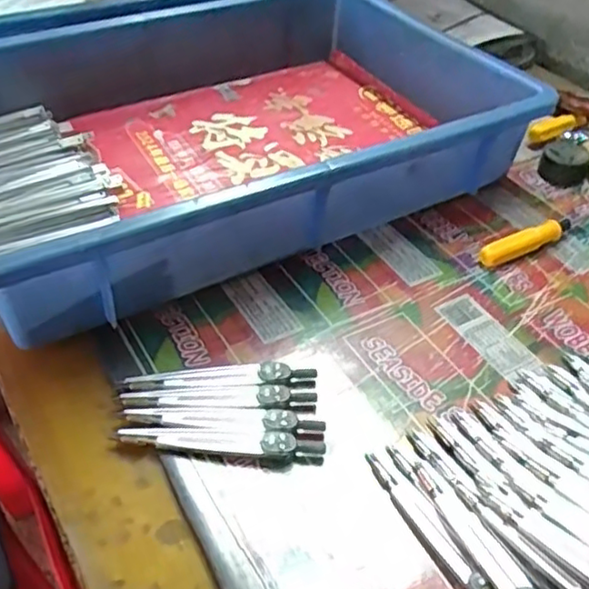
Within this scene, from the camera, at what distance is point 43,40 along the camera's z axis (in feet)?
1.75

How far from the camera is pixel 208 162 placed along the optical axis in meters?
0.54

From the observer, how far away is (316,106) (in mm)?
621

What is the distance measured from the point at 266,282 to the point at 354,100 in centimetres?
26.7

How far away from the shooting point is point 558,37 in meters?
0.71

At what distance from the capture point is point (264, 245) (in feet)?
1.42

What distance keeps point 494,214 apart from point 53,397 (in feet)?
1.15

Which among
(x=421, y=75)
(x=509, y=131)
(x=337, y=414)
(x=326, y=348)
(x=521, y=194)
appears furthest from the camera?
(x=421, y=75)

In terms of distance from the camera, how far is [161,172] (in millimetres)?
528

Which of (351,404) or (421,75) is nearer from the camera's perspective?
(351,404)

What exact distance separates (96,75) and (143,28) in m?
0.06

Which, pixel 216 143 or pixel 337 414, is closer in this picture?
pixel 337 414

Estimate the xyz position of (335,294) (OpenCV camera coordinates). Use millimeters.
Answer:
(28, 1, 439)

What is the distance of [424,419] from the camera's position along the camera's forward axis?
1.203 ft

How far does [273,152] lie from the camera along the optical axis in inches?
21.93

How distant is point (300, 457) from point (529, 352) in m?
0.16

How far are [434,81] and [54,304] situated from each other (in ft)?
1.34

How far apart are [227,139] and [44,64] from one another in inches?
6.32

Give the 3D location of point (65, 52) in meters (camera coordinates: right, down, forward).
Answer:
(-0.190, -0.201, 0.554)

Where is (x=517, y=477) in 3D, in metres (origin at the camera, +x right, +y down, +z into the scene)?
(0.110, 0.090, 0.318)

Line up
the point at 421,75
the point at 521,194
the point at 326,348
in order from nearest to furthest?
the point at 326,348 → the point at 521,194 → the point at 421,75

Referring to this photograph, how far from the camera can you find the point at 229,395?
14.35 inches

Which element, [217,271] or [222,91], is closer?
[217,271]
